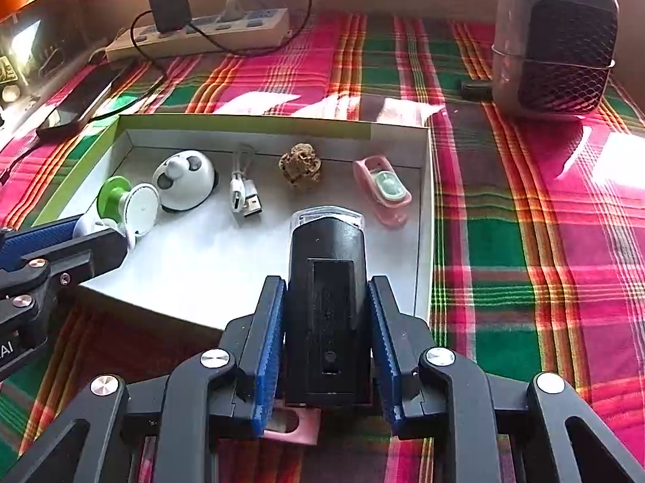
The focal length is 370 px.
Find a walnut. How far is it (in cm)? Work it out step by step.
Position in the image: (299, 164)
Edges: (291, 149), (314, 186)
Apparent span = √((314 - 291)² + (186 - 149)²) = 44 px
Real span ≈ 2.6 cm
Depth = focal length · real span / apparent span = 370 · 2.6 / 44 = 21.9 cm
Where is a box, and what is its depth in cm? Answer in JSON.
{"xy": [203, 264], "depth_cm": 20.4}
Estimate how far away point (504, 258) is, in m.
0.195
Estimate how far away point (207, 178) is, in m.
0.235
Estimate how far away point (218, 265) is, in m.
0.203
